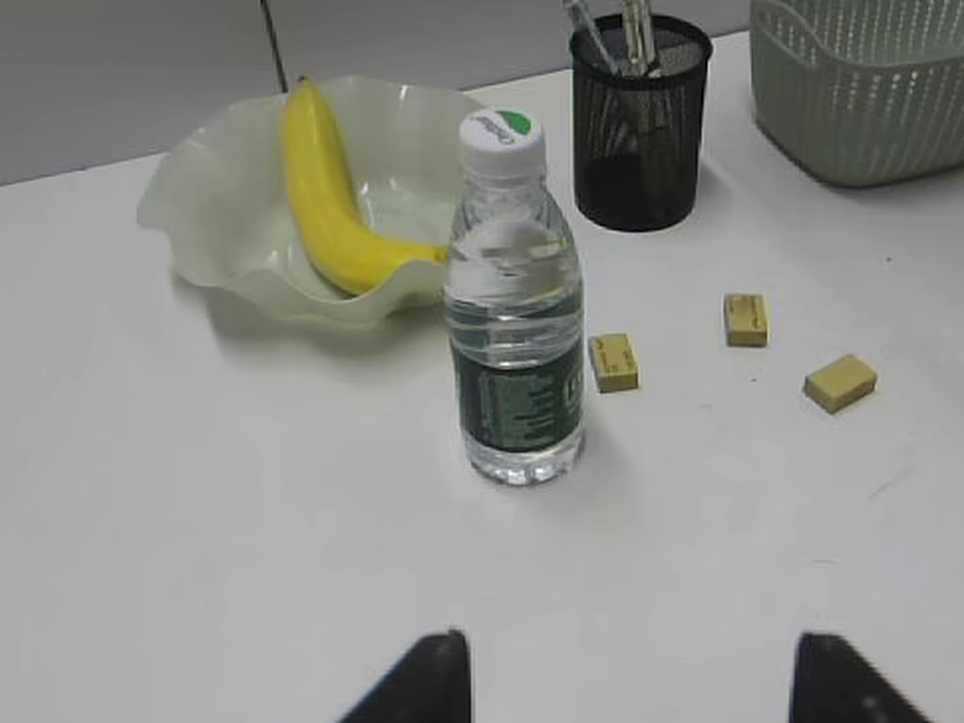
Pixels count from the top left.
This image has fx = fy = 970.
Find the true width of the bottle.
Roughly 5.5 centimetres
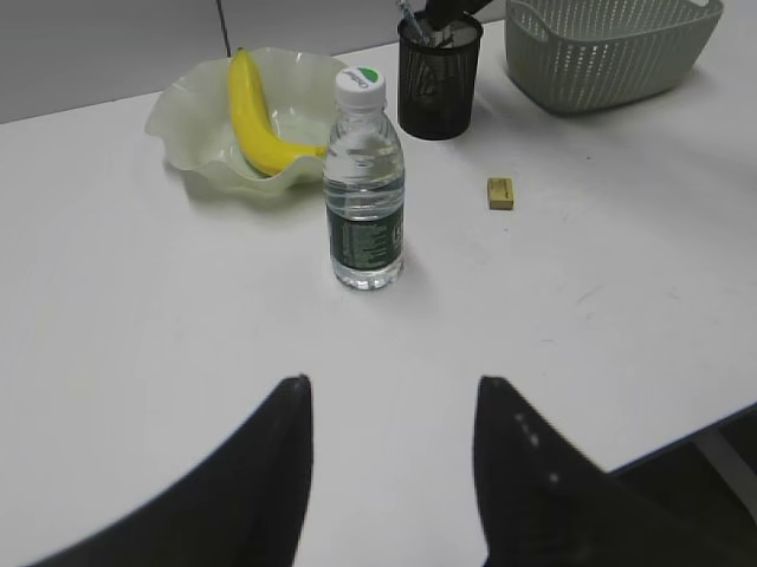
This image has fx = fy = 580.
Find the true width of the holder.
Roughly 7.6 centimetres
